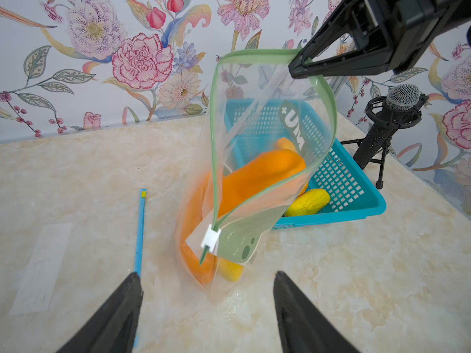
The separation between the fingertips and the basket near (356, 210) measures 0.355 metres.
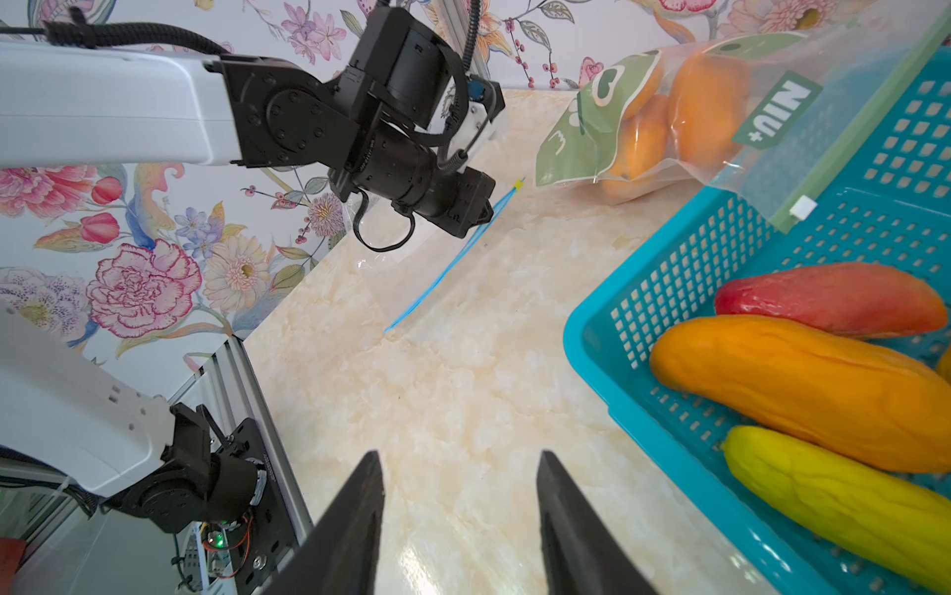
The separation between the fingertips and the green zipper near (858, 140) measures 0.306 metres.
